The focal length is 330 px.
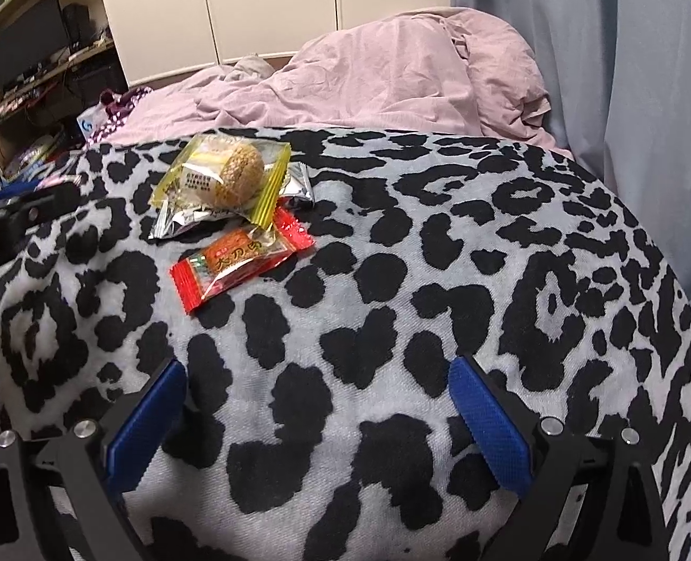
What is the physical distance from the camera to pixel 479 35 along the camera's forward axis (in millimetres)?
644

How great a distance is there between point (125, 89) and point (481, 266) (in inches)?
60.02

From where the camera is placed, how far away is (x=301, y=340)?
0.128m

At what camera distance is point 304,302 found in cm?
13.9

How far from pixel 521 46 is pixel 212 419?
915mm

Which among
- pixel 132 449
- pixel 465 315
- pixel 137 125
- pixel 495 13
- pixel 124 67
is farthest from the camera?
pixel 124 67

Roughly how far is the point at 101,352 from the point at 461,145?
0.265m

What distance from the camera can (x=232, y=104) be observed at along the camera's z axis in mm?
571

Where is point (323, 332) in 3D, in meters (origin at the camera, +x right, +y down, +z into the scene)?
(-0.009, 0.021, 0.130)

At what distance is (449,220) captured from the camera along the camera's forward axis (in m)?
0.170

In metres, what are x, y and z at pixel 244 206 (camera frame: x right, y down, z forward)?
(-0.048, -0.035, 0.147)

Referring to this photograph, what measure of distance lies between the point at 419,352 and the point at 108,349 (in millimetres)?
139

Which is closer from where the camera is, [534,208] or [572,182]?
[534,208]

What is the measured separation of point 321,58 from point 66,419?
2.659ft

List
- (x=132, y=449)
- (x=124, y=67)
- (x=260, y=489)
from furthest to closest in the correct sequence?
1. (x=124, y=67)
2. (x=260, y=489)
3. (x=132, y=449)

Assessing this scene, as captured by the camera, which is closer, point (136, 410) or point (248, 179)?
point (136, 410)

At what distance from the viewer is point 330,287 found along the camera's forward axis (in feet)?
0.471

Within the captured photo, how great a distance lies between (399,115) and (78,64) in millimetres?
1617

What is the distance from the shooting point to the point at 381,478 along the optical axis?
9.5cm

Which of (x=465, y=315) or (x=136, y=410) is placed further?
(x=465, y=315)

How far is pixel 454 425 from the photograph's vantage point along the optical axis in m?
0.107

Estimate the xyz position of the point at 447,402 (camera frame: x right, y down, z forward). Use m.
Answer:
(0.039, 0.046, 0.112)

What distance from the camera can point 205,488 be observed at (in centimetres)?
9.0
